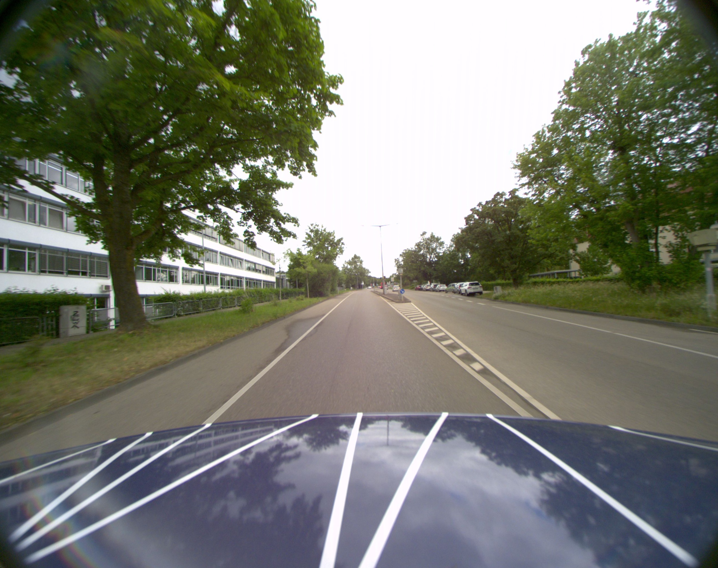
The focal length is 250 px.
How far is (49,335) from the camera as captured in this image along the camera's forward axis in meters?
9.02

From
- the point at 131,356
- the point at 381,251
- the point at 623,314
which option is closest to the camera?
the point at 131,356

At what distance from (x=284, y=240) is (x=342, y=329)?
6.33m

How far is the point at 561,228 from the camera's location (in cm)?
1589

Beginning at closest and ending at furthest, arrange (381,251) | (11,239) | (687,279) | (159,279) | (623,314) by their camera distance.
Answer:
(623,314) → (687,279) → (11,239) → (159,279) → (381,251)

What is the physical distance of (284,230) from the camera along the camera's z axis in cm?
1291

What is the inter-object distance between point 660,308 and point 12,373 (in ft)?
57.1

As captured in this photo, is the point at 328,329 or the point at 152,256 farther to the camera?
the point at 152,256

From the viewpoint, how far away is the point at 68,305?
9646 millimetres

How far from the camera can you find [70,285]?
20.8 metres

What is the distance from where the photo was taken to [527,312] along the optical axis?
13641 mm

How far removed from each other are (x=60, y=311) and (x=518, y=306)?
23.2 metres

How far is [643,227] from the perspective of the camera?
11620 millimetres

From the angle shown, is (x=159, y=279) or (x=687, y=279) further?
(x=159, y=279)

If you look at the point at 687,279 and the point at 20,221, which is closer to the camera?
the point at 687,279

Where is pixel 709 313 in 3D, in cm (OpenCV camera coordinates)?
(1040, 78, 751)

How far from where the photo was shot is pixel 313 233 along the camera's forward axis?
44777mm

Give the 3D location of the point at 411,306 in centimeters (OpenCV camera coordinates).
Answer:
(393, 146, 1926)

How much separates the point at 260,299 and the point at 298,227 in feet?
56.4

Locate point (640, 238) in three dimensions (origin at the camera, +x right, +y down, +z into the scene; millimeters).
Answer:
(13287, -2297, 11981)

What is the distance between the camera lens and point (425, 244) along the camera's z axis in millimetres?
67916

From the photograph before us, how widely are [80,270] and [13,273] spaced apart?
13.4 ft

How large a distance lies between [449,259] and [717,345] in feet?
220
